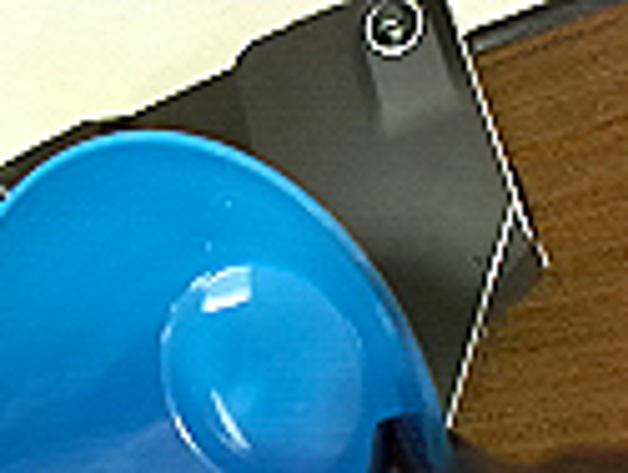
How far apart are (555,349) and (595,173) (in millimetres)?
247

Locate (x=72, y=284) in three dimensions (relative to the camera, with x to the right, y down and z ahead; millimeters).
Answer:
(-89, 18, 174)

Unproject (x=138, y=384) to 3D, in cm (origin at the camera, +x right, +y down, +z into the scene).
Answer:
(-7.1, 6.0, 18.9)

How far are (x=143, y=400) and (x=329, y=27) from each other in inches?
15.15

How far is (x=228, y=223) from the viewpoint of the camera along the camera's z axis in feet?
0.558

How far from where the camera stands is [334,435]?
0.541ft

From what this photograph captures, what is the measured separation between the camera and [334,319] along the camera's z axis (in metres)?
0.169

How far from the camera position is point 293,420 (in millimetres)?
172

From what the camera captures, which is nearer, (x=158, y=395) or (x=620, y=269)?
(x=158, y=395)

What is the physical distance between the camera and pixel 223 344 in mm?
187

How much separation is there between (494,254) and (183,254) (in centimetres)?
26.7

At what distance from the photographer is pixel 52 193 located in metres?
0.153

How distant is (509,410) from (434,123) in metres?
0.465

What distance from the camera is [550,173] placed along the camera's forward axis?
23.38 inches

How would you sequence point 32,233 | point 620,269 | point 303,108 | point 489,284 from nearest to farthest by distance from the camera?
point 32,233 < point 489,284 < point 303,108 < point 620,269

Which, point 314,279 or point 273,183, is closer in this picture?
point 273,183

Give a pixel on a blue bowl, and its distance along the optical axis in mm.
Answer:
(173, 339), 196 mm

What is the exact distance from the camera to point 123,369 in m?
0.188
